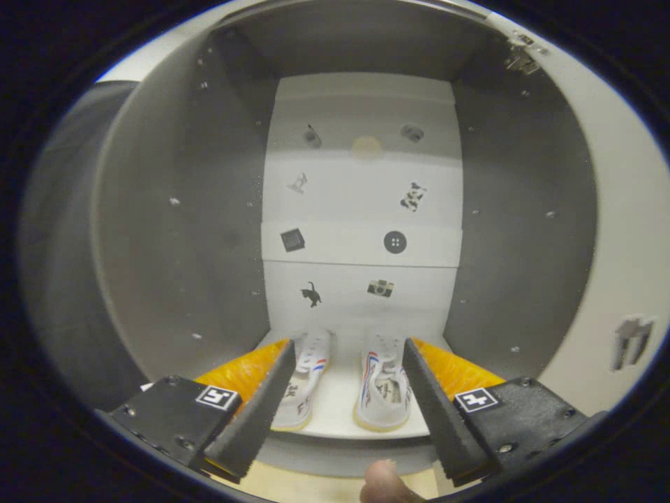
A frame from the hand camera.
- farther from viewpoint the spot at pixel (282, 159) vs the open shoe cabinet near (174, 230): the spot at pixel (282, 159)
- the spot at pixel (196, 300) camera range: 216 mm
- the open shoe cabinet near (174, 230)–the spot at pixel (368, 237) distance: 280 mm
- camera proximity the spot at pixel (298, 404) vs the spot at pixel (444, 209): the spot at pixel (298, 404)
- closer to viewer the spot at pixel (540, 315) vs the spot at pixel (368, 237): the spot at pixel (540, 315)
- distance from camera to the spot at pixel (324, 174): 364 mm
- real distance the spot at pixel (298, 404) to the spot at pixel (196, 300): 166 mm
